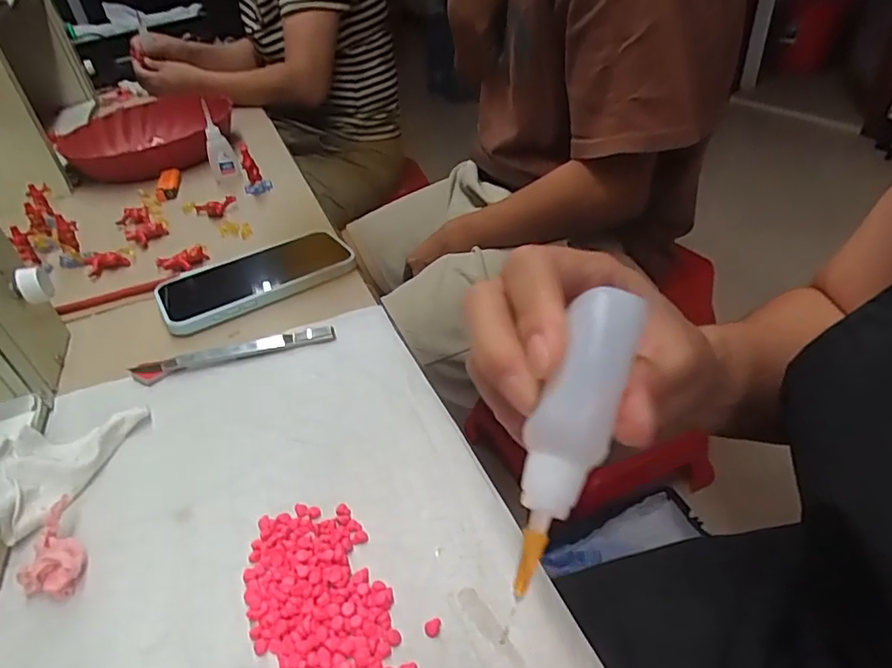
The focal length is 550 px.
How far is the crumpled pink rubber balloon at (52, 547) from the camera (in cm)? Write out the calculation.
Opposite edges: (71, 499), (24, 592)
Actual span across the view ≈ 5.3 cm
Apparent span = √((71 - 24)² + (592 - 499)²) = 104 px
Distance from the camera = focal length · actual span / apparent span = 550 · 5.3 / 104 = 28.0 cm
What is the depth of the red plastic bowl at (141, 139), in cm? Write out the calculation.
Opposite edges: (59, 152), (231, 109)
Actual span across the view ≈ 25.3 cm
Apparent span = √((231 - 59)² + (152 - 109)²) = 177 px
Distance from the camera = focal length · actual span / apparent span = 550 · 25.3 / 177 = 78.6 cm
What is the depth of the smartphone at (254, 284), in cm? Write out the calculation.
Opposite edges: (162, 317), (347, 246)
Actual span across the view ≈ 17.4 cm
Apparent span = √((347 - 162)² + (317 - 246)²) = 198 px
Distance from the camera = focal length · actual span / apparent span = 550 · 17.4 / 198 = 48.3 cm
